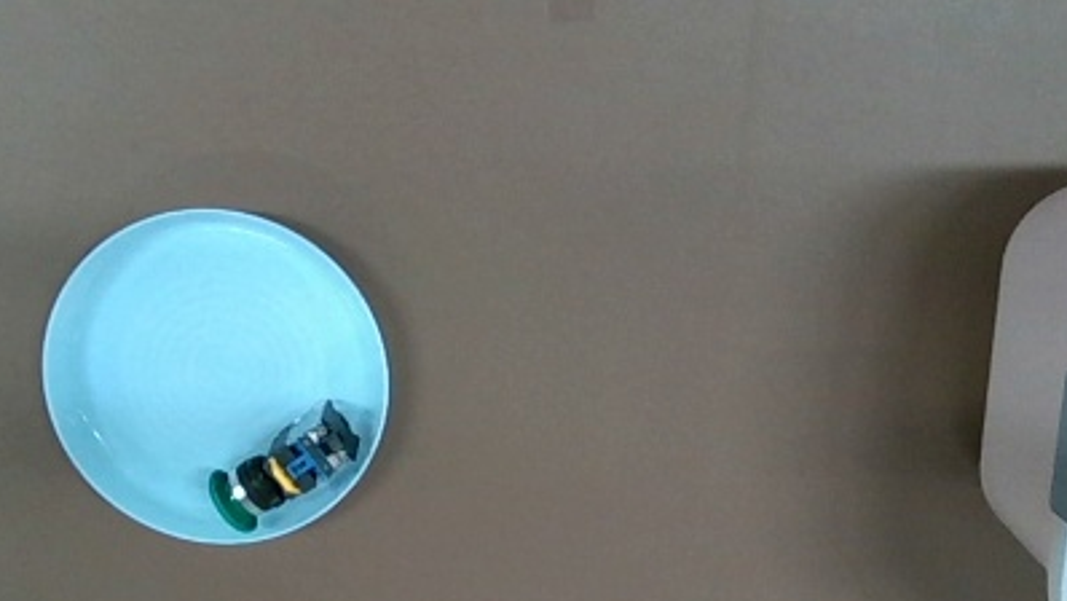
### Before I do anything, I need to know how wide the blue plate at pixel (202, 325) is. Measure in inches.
Roughly 7.3in.

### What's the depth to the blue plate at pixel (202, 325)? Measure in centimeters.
Roughly 56.1cm.

